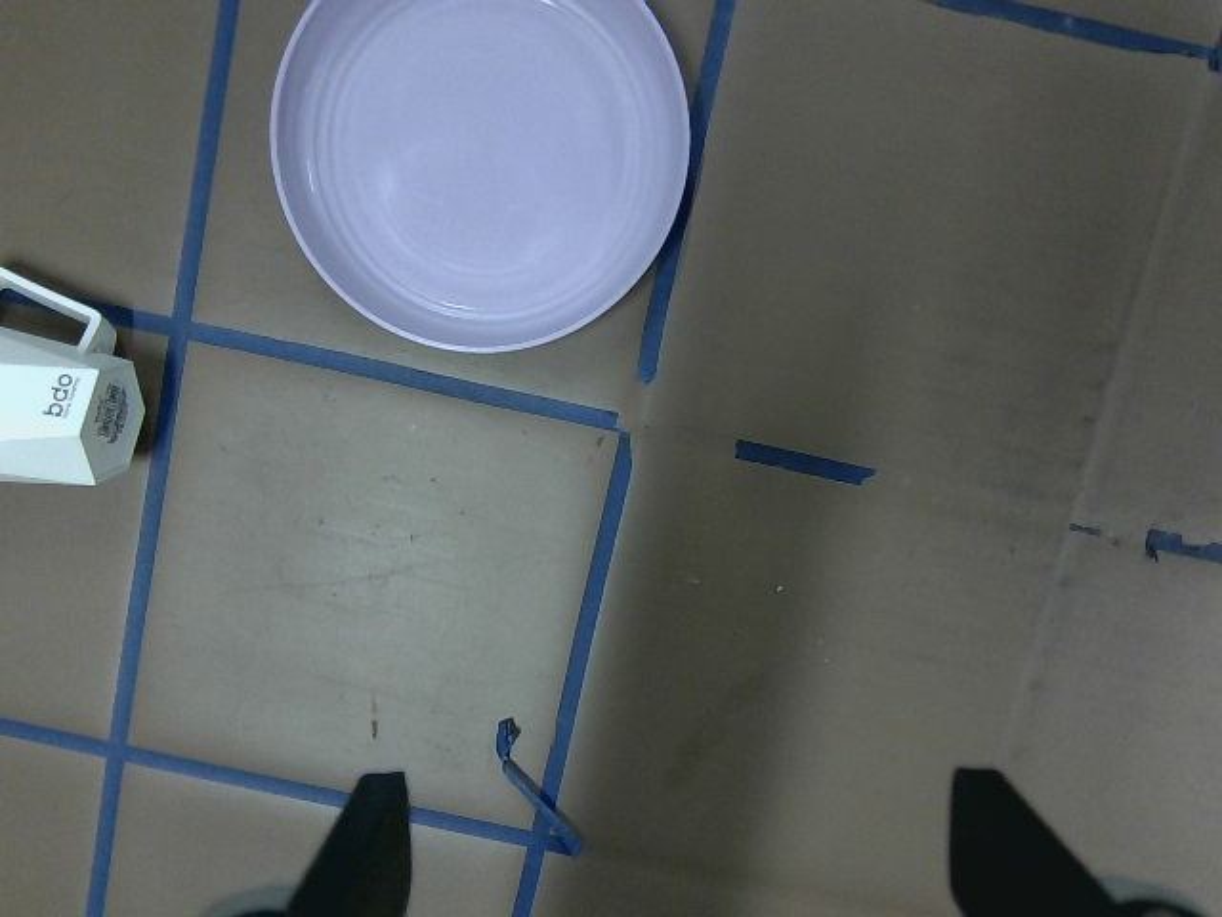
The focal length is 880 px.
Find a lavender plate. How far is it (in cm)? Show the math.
Position in the image: (480, 169)
Edge pixels: (273, 176), (686, 176)
Size in the image = 686 − 273 = 413 px
Actual size ≈ 19.8 cm
Distance = focal length × actual size / size in the image = 880 × 19.8 / 413 = 42.2 cm
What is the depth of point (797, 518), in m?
0.47
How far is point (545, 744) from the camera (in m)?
0.49
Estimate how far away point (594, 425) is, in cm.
46.4
